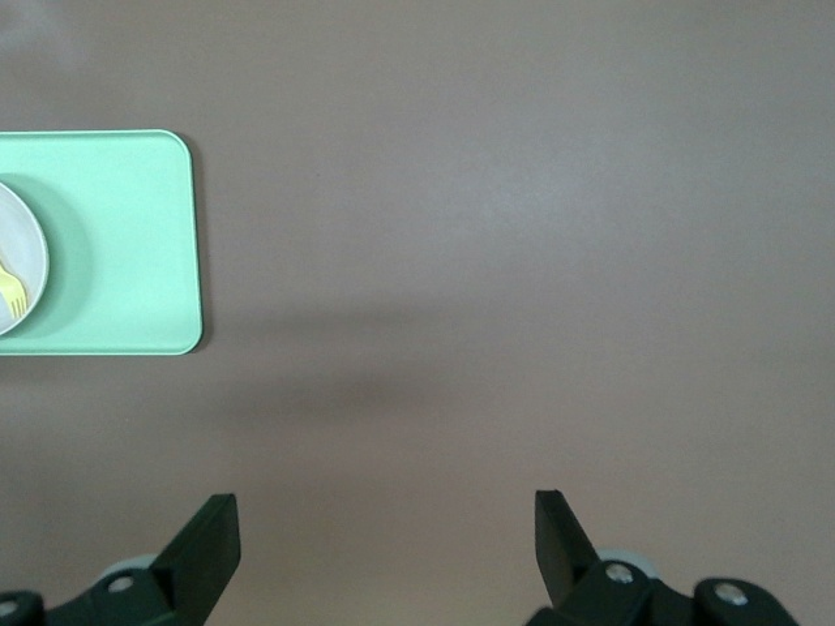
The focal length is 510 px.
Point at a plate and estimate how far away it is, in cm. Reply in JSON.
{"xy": [24, 257], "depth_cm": 60.6}
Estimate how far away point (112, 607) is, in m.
0.096
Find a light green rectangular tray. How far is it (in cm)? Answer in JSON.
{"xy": [108, 194], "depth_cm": 59.6}
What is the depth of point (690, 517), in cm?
62.1
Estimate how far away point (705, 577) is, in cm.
63.0
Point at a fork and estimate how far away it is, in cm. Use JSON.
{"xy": [13, 292], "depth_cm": 60.8}
